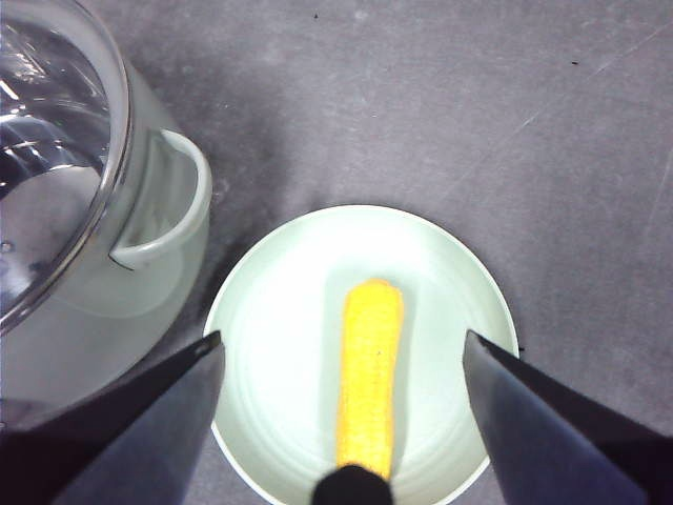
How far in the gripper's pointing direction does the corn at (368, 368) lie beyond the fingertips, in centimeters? 12.3 cm
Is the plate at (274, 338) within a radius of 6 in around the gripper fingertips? no
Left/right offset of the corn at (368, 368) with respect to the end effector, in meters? 0.014 m right
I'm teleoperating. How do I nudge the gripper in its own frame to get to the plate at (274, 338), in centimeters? 4.8 cm left / 10.2 cm down / 16.7 cm forward
